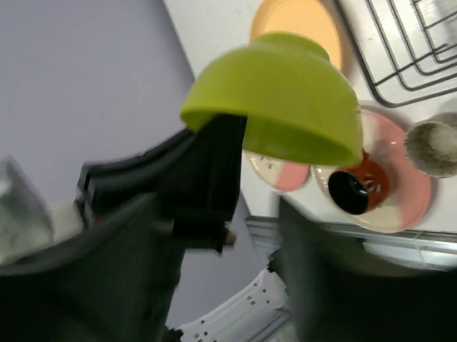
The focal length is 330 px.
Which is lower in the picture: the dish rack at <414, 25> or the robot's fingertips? In the picture, the robot's fingertips appear lower than the dish rack at <414, 25>.
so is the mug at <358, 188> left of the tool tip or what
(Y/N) N
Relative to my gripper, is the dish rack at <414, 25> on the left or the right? For alignment with the dish rack at <414, 25>, the direction of travel is right.
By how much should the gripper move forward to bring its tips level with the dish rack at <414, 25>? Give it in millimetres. Along the tool axis, the dish rack at <414, 25> sits beyond the tool tip by 285 millimetres.
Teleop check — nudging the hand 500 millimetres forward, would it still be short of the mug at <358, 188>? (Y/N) N
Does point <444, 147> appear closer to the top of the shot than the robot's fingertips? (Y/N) Y.
